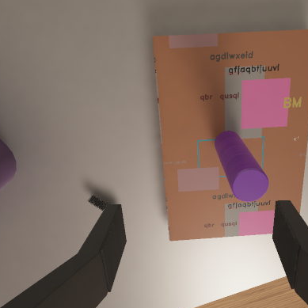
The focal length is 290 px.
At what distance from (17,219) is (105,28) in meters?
0.23

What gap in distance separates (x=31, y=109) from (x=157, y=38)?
0.467 ft

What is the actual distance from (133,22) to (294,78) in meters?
0.15

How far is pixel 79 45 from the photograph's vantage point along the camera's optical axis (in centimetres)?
26.9

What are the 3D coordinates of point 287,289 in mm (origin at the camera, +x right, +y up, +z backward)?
(573, -580, -1181)

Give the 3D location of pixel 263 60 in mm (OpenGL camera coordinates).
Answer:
(96, 82, -241)

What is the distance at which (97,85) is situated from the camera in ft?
0.92

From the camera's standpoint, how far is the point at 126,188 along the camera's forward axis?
1.050 ft

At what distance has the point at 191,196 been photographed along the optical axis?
0.29 metres

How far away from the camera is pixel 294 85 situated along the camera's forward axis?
0.808ft

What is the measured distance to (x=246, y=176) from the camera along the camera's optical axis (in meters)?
0.19

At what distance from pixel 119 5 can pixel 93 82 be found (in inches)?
2.85

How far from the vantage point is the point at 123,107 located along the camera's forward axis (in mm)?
287

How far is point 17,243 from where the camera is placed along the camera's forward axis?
35.5 centimetres

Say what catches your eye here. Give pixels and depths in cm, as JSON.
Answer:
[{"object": "cylinder", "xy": [241, 167], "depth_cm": 19.1}, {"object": "bolt", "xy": [97, 202], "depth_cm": 31.7}, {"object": "book", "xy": [240, 101], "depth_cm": 25.5}]
